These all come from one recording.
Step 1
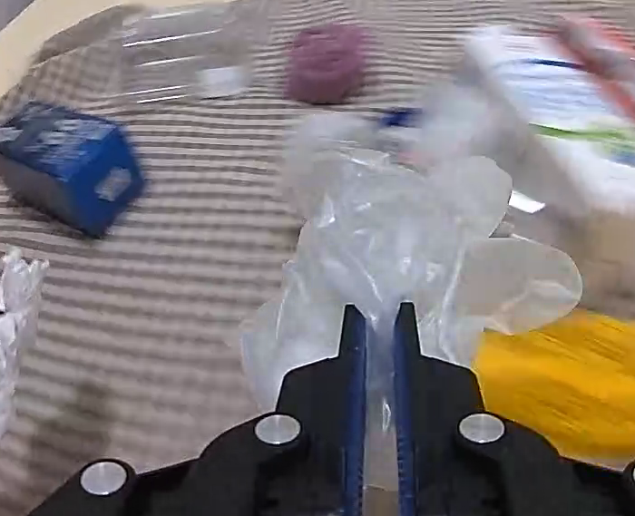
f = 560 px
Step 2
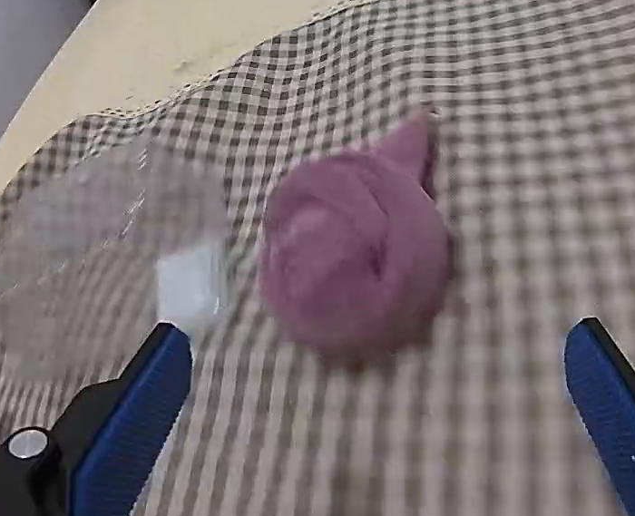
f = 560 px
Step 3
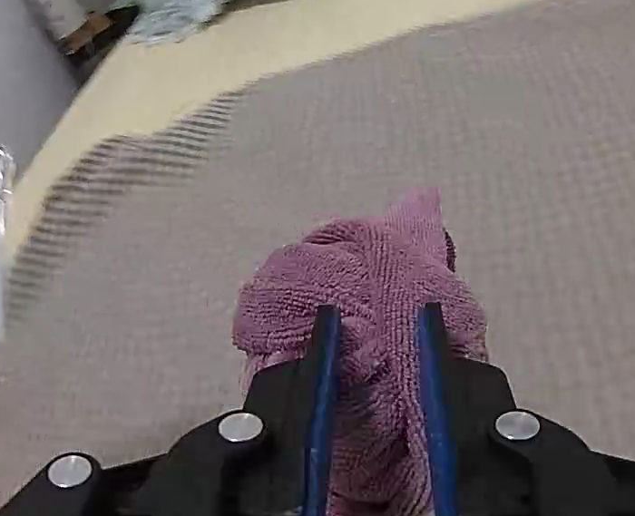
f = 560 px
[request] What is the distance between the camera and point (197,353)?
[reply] The depth is 0.430 m.
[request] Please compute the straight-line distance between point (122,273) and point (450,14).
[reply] They're about 0.487 m apart.
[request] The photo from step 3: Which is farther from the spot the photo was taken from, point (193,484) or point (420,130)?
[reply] Point (420,130).
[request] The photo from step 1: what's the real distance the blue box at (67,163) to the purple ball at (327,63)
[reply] Best guess: 0.211 m.
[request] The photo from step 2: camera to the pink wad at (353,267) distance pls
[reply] Roughly 0.198 m from the viewpoint.
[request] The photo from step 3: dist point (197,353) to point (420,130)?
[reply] They're about 0.276 m apart.
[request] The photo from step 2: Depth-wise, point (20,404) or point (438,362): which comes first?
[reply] Point (438,362) is the nearer one.
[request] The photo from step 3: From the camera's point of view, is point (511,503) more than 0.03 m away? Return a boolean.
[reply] True
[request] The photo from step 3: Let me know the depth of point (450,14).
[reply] The camera is 0.630 m from point (450,14).
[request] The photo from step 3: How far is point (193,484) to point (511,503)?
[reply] 0.041 m or so.
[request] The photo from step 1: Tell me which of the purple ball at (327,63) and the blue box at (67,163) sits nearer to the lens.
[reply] The blue box, I think.
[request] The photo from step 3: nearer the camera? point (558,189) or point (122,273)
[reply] Looks like point (558,189).
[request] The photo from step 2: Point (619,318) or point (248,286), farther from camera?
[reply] That would be point (248,286).
